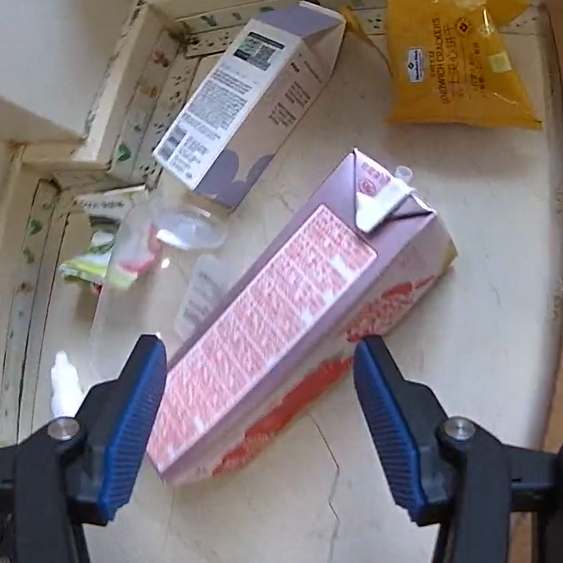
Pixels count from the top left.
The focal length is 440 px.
Measured against the yellow cracker bag at pixel (x=460, y=63), the purple-white box at pixel (x=251, y=98) falls to the left in the image.
The pink carton at pixel (x=294, y=325) is the target; the vertical direction the yellow cracker bag at pixel (x=460, y=63) needs to travel in the image is down.
With respect to the pink carton at pixel (x=294, y=325), the yellow cracker bag at pixel (x=460, y=63) is positioned to the right in the frame.
Toward the purple-white box at pixel (x=251, y=98), the pink carton at pixel (x=294, y=325) must move in the image in this vertical direction: up.
